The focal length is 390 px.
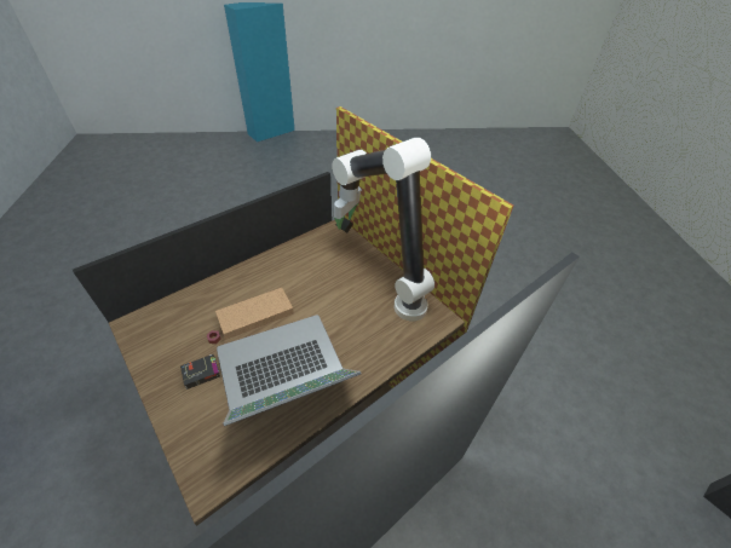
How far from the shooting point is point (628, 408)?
2128 millimetres

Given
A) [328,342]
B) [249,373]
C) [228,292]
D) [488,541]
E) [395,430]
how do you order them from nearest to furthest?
1. [395,430]
2. [249,373]
3. [328,342]
4. [228,292]
5. [488,541]

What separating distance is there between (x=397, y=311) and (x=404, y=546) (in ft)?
3.426

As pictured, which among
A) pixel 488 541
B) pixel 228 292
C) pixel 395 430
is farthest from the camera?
pixel 488 541

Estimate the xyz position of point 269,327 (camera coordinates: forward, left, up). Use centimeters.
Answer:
(133.4, 33.1, -18.2)

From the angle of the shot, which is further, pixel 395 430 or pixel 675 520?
pixel 675 520

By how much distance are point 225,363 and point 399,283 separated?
609mm

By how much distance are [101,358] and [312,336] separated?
1.629 meters

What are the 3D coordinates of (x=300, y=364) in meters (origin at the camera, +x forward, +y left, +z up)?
(1.225, 0.204, -0.284)

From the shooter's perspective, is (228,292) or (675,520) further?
(675,520)

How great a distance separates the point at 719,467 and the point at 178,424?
2.438 meters

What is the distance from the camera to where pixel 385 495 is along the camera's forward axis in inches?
45.10

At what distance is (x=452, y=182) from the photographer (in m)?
1.136

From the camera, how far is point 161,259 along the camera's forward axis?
140.9 centimetres

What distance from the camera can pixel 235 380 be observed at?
1.179 meters

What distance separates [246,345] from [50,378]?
1610 mm

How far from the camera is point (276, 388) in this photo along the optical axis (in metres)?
1.165

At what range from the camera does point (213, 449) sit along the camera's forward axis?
41.34 inches

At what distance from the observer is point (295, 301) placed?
141.6 centimetres

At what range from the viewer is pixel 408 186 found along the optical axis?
109.1cm

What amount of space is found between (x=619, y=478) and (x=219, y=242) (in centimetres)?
210.4

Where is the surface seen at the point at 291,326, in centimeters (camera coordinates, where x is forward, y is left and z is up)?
(132.6, 25.5, -17.7)
